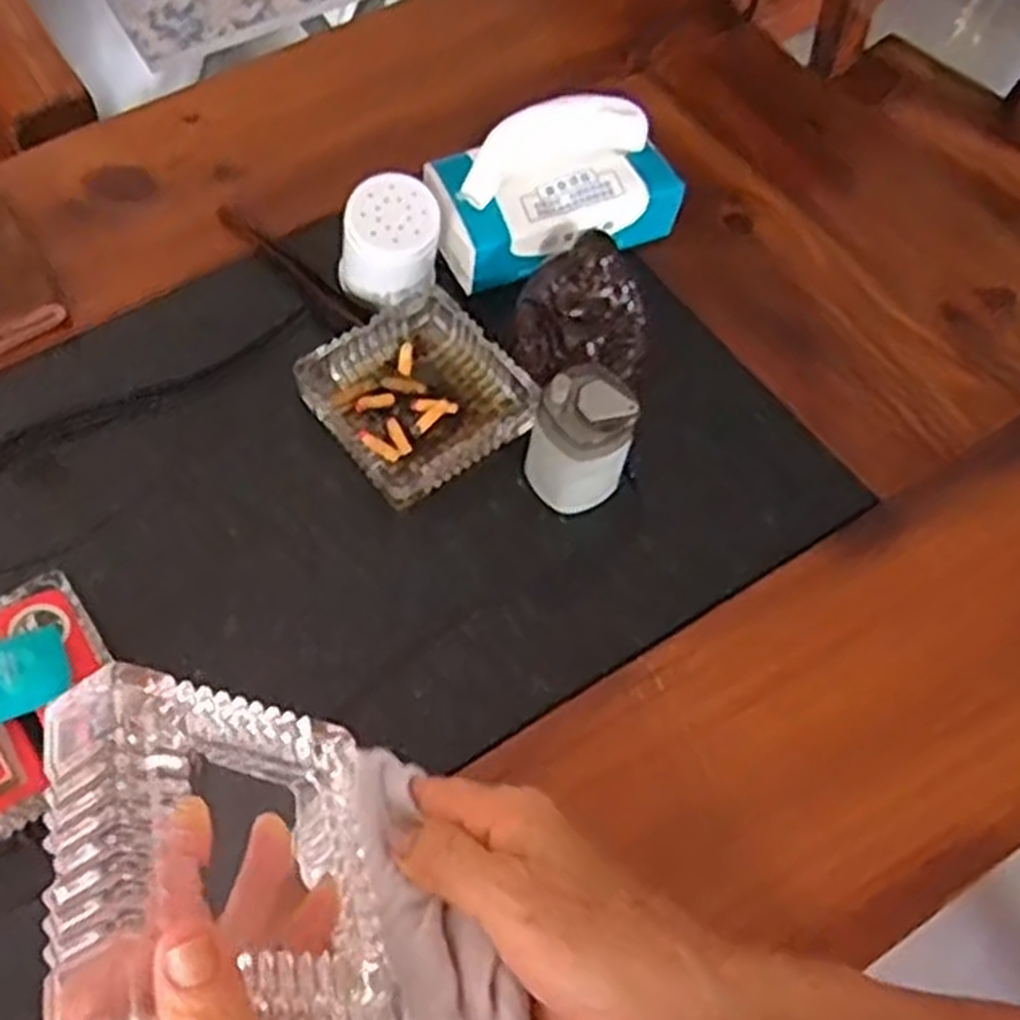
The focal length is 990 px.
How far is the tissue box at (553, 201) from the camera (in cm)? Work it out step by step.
Edge pixels: (440, 251), (682, 179)
Actual size ≈ 17.6 cm
Size in pixels = √((682 − 440)² + (251 − 179)²) = 252 px
Depth = focal length × actual size ÷ size in pixels = 990 × 17.6 ÷ 252 = 69.1 cm
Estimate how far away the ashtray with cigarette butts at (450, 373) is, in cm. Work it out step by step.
Edge pixels: (338, 443), (497, 343)
Actual size ≈ 12.4 cm
Size in pixels = √((497 − 338)² + (443 − 343)²) = 188 px
Depth = focal length × actual size ÷ size in pixels = 990 × 12.4 ÷ 188 = 65.3 cm
